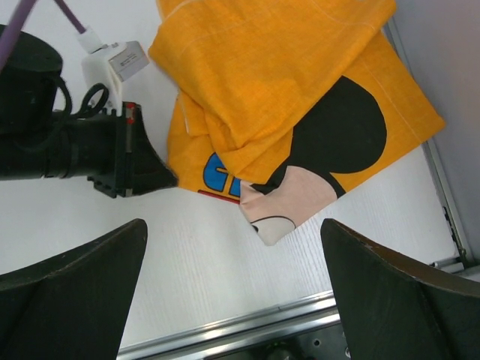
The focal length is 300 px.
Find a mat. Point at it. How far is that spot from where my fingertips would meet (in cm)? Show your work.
Where the fingertips would meet: pixel (232, 222), depth: about 14.9 cm
Mat: pixel (285, 67), depth: about 38.1 cm
Forward = object depth - fingertip depth = 38.1 - 14.9 = 23.2 cm
Right of the fingertips: about 6.3 cm
Down from the fingertips: about -16.9 cm
Total distance = sqrt(forward^2 + right^2 + down^2) = sqrt(23.2^2 + 6.3^2 + (-16.9)^2) = 29.4 cm
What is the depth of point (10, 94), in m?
0.20
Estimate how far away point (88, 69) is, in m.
0.28
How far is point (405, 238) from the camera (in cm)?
38.3
